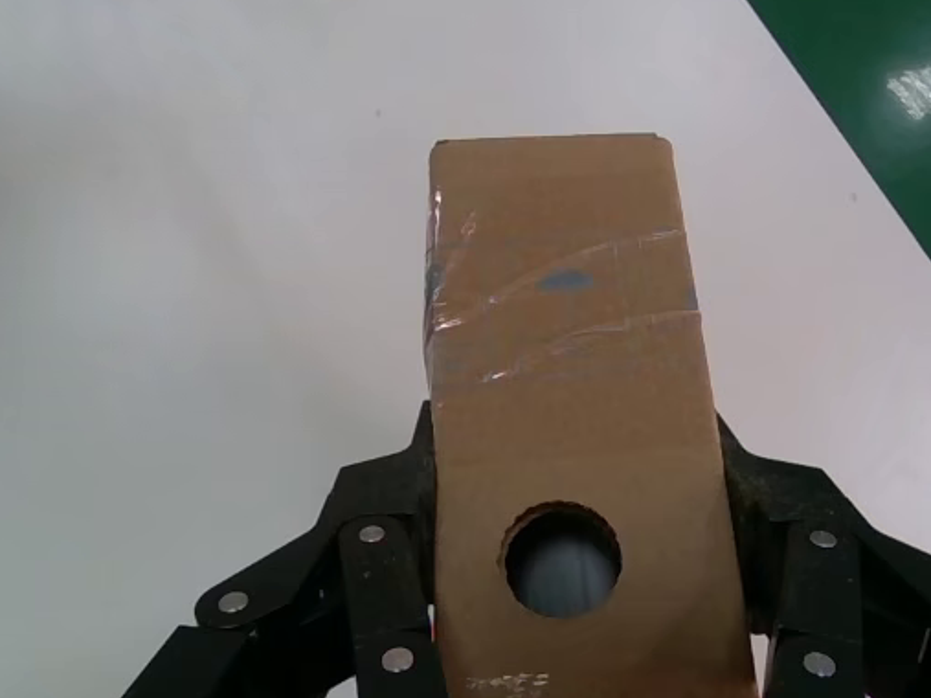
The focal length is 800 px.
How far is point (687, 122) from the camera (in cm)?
49.1
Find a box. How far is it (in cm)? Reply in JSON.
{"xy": [603, 697], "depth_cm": 12.4}
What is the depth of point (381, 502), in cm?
12.7
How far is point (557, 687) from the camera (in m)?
0.125
